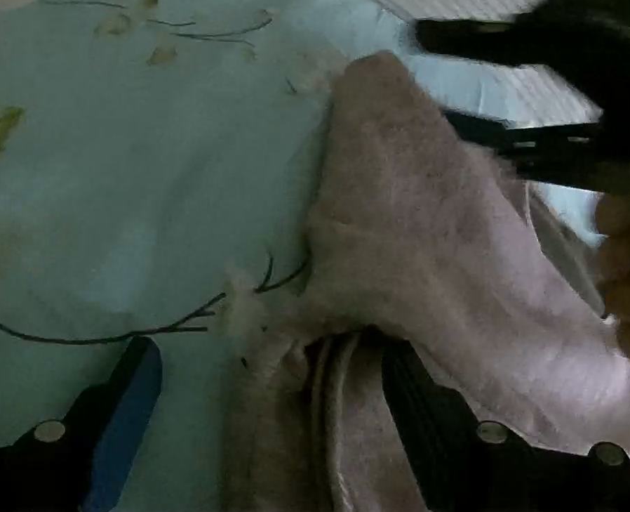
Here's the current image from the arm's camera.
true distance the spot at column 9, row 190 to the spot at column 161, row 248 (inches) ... 2.0
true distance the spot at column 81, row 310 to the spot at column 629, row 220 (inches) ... 8.0
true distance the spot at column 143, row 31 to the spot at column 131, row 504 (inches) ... 7.7
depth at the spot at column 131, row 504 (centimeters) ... 8.4
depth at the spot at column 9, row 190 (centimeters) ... 10.6
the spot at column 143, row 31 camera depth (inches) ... 7.0
